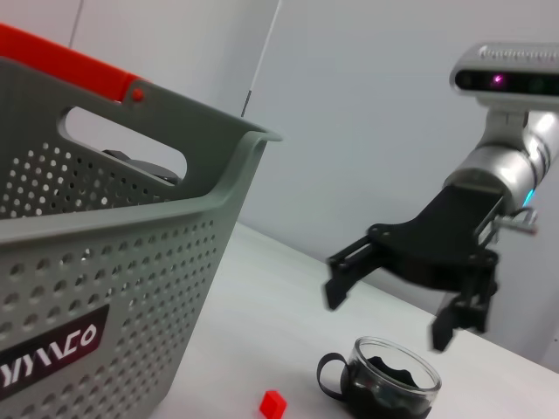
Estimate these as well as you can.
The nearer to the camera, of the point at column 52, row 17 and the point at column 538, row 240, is the point at column 52, row 17.
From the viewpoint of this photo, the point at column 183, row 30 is 63.3 cm away.
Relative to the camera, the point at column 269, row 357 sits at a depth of 47.5 cm.
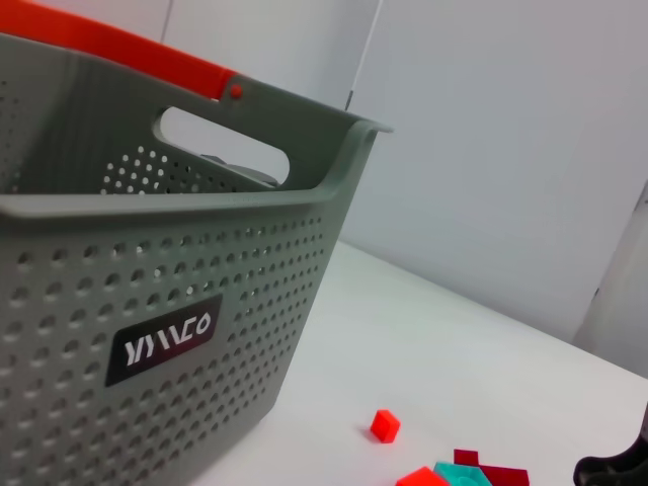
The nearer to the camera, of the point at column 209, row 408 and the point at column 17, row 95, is the point at column 209, row 408.
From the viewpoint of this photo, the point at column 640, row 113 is 76.1 cm away.
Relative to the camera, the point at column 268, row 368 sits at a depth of 33.3 cm.
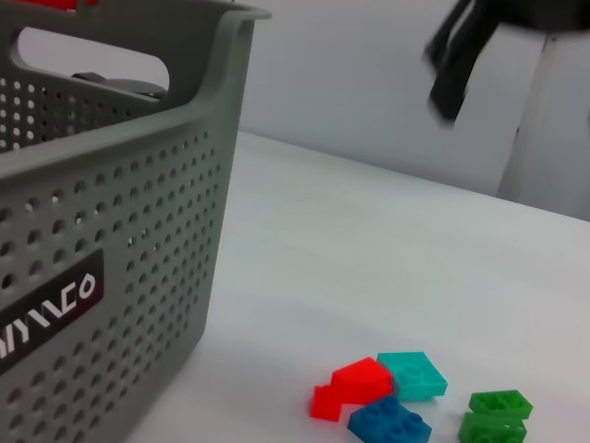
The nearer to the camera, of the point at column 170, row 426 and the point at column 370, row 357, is the point at column 170, row 426.
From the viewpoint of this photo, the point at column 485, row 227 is 65.4 cm away.
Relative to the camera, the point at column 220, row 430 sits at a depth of 30.3 cm.
